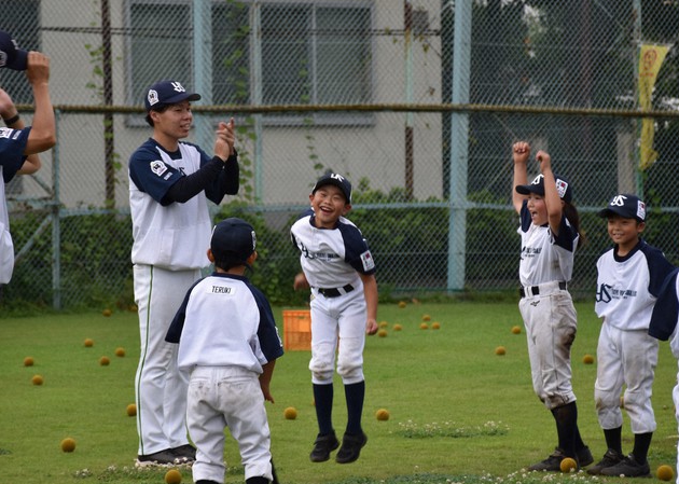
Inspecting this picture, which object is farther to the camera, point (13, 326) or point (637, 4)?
point (637, 4)

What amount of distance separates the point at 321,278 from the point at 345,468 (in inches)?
60.6

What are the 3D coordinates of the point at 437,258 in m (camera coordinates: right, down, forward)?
(1.49, 0.25, 39.25)

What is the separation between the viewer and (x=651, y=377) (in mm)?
16292

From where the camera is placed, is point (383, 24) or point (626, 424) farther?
point (383, 24)

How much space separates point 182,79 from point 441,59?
408 cm

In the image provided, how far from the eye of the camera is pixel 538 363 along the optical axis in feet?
56.1

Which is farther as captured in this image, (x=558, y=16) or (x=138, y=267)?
(x=558, y=16)

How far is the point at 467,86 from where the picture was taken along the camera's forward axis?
3897 cm

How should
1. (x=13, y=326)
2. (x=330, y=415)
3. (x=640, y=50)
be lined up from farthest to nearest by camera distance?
(x=640, y=50) > (x=13, y=326) > (x=330, y=415)

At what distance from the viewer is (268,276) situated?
38001 mm

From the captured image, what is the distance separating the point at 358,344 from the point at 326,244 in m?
0.77

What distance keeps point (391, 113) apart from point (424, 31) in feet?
6.97

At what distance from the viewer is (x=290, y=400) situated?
22733 mm

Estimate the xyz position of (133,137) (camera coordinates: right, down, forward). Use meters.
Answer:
(-3.07, -1.56, 38.32)

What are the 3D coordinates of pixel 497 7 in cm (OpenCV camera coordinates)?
(243, -362, 3969)

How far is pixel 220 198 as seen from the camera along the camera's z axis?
17.9 metres

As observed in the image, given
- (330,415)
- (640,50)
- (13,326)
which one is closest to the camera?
(330,415)

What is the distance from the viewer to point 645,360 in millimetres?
16152

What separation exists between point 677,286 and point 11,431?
8027 millimetres

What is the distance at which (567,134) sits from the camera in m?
39.6

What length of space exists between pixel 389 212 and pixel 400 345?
9.04 metres

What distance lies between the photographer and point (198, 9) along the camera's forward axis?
37.2 metres
